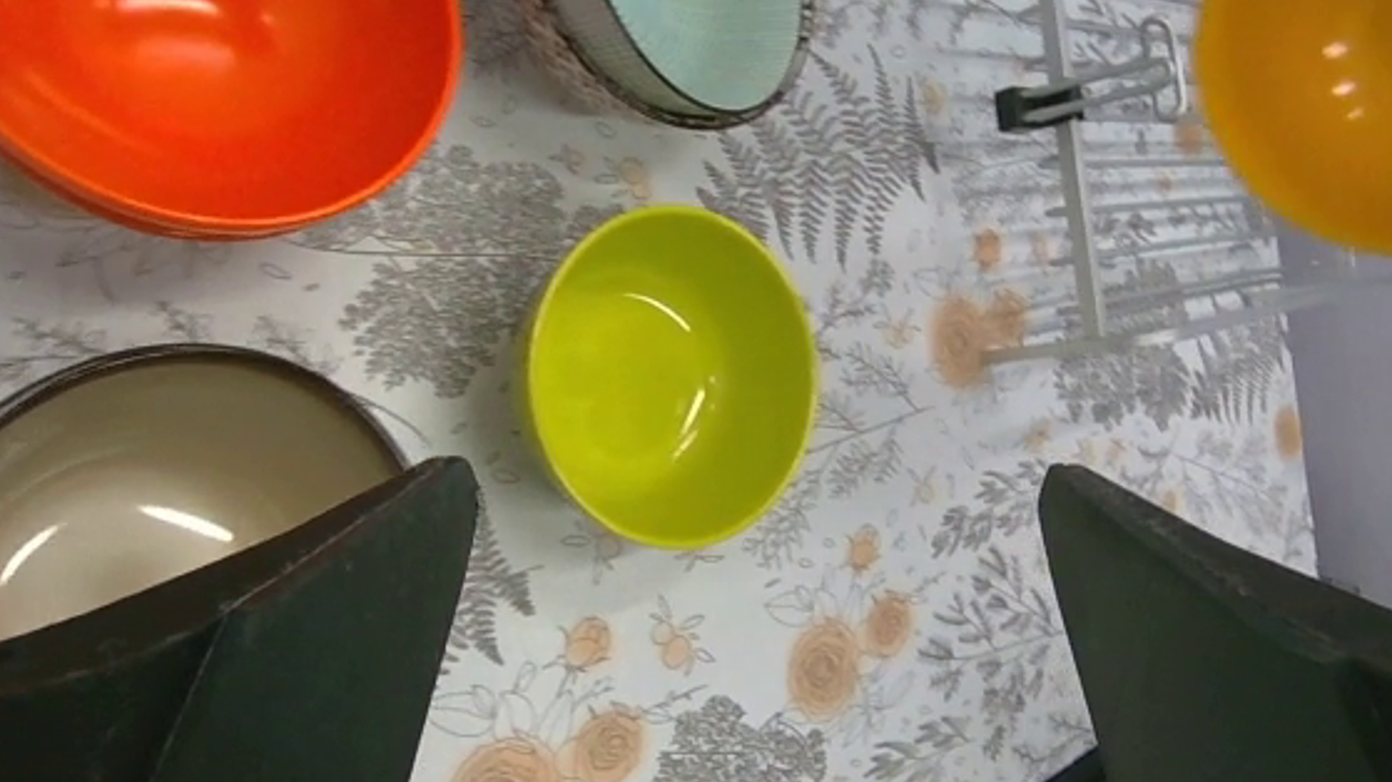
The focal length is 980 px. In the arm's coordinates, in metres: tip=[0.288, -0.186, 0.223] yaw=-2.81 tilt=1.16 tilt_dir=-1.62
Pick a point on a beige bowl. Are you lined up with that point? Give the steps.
Beige bowl: pixel (150, 461)
Where the gripper would land, going straight down: (345, 490)
Gap right in the image ~ -0.060 m
Gap up in the image ~ 0.005 m
Image right, in the arm's axes = (cos(yaw), sin(yaw)) = (cos(-2.81), sin(-2.81)) = (-0.946, -0.326)
Image up, in the arm's axes = (-sin(yaw), cos(yaw)) = (0.326, -0.946)
Move = gap right * image right + gap up * image up = -0.060 * (-0.946, -0.326) + 0.005 * (0.326, -0.946) = (0.058, 0.015) m
New position = tip + move = (0.288, -0.186) + (0.058, 0.015) = (0.346, -0.171) m
Distance to move = sqrt(0.058**2 + 0.015**2) = 0.060 m
Lined up (within 0.02 m)? 0.060 >= 0.02, so no
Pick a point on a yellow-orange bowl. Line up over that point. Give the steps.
Yellow-orange bowl: pixel (1390, 43)
Where the gripper would land, going straight down: (345, 490)
Gap right in the image ~ 0.194 m
Gap up in the image ~ 0.121 m
Image right, in the arm's axes = (cos(yaw), sin(yaw)) = (cos(-2.81), sin(-2.81)) = (-0.946, -0.326)
Image up, in the arm's axes = (-sin(yaw), cos(yaw)) = (0.326, -0.946)
Move = gap right * image right + gap up * image up = 0.194 * (-0.946, -0.326) + 0.121 * (0.326, -0.946) = (-0.144, -0.178) m
New position = tip + move = (0.288, -0.186) + (-0.144, -0.178) = (0.144, -0.364) m
Distance to move = sqrt((-0.144)**2 + (-0.178)**2) = 0.229 m
Lined up already (within 0.02 m)? 0.229 >= 0.02, so no
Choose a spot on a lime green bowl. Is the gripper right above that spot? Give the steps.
Lime green bowl: pixel (666, 387)
Where the gripper would land, going straight down: (345, 490)
Gap right in the image ~ 0.110 m
Gap up in the image ~ 0.040 m
Image right, in the arm's axes = (cos(yaw), sin(yaw)) = (cos(-2.81), sin(-2.81)) = (-0.946, -0.326)
Image up, in the arm's axes = (-sin(yaw), cos(yaw)) = (0.326, -0.946)
Move = gap right * image right + gap up * image up = 0.110 * (-0.946, -0.326) + 0.040 * (0.326, -0.946) = (-0.091, -0.074) m
New position = tip + move = (0.288, -0.186) + (-0.091, -0.074) = (0.197, -0.260) m
Distance to move = sqrt((-0.091)**2 + (-0.074)**2) = 0.117 m
Lined up (within 0.02 m)? 0.117 >= 0.02, so no
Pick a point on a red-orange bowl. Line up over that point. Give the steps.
Red-orange bowl: pixel (222, 1)
Where the gripper would land, going straight down: (345, 490)
Gap right in the image ~ -0.055 m
Gap up in the image ~ 0.120 m
Image right, in the arm's axes = (cos(yaw), sin(yaw)) = (cos(-2.81), sin(-2.81)) = (-0.946, -0.326)
Image up, in the arm's axes = (-sin(yaw), cos(yaw)) = (0.326, -0.946)
Move = gap right * image right + gap up * image up = -0.055 * (-0.946, -0.326) + 0.120 * (0.326, -0.946) = (0.091, -0.096) m
New position = tip + move = (0.288, -0.186) + (0.091, -0.096) = (0.379, -0.282) m
Distance to move = sqrt(0.091**2 + (-0.096)**2) = 0.132 m
Lined up already (within 0.02 m)? 0.132 >= 0.02, so no
